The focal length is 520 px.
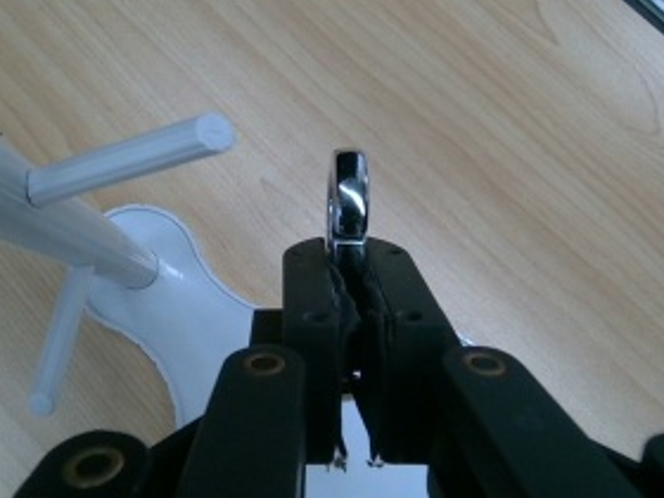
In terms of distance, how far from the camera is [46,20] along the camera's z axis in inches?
10.21

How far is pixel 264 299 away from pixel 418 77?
0.462ft

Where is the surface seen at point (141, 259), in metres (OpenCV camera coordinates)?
(-0.078, 0.004, 0.205)

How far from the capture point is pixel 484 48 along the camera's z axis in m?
0.28

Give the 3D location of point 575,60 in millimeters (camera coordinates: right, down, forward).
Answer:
(129, -101, 283)

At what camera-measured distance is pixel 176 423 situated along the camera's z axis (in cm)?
21.8

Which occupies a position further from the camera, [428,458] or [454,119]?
[454,119]

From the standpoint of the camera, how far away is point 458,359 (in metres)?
0.07

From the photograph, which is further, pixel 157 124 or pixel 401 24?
pixel 401 24

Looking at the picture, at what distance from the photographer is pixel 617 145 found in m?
0.28

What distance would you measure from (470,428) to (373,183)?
20.6 cm

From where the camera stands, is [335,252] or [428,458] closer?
[428,458]

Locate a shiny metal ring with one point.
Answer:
[347,202]

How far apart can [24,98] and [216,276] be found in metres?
0.14

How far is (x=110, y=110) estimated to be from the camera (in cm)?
25.5

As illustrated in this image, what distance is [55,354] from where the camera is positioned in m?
0.14

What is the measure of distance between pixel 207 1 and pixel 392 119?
4.60 inches

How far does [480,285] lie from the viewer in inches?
10.13
